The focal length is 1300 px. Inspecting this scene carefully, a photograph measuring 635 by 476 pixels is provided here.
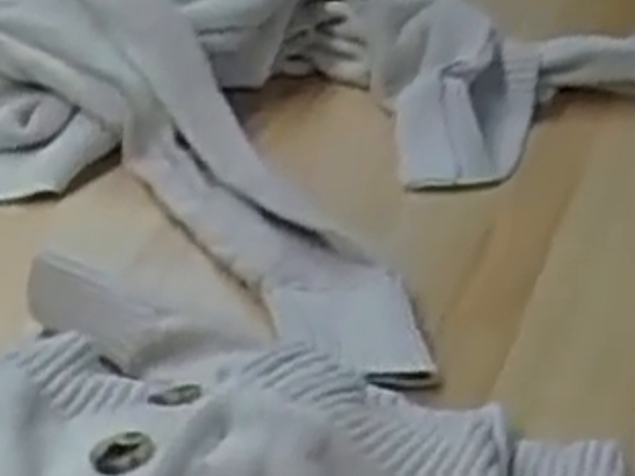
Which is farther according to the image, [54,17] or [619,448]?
[54,17]

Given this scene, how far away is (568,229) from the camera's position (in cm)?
80.1

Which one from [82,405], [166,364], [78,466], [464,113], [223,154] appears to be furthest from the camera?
[464,113]

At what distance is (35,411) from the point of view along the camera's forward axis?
55.6cm

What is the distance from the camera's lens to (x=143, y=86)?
2.727 feet

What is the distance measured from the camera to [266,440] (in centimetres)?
54.5

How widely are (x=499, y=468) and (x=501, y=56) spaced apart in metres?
0.419

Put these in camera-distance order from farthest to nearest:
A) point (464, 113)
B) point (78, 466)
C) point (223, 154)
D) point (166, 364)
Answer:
1. point (464, 113)
2. point (223, 154)
3. point (166, 364)
4. point (78, 466)

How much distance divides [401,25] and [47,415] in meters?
0.481

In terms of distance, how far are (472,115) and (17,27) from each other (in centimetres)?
31.1

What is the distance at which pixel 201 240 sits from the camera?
0.779m

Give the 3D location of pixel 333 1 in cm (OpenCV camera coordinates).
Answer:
(1.1, -17.2, 96.0)

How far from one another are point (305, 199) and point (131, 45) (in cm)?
16.9

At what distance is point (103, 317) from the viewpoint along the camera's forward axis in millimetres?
666

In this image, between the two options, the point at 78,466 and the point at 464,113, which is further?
the point at 464,113

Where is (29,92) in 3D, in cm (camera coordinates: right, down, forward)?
(-19.1, -9.7, 85.4)

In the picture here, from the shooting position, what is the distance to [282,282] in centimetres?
73.0

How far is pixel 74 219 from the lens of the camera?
0.760 metres

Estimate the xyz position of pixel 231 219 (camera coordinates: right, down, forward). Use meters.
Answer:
(-0.051, -0.011, 0.777)

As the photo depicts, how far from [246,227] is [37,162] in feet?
0.523

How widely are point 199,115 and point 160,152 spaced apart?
3.9 cm

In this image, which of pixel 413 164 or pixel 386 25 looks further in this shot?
pixel 386 25

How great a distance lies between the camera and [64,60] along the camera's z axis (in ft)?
2.770
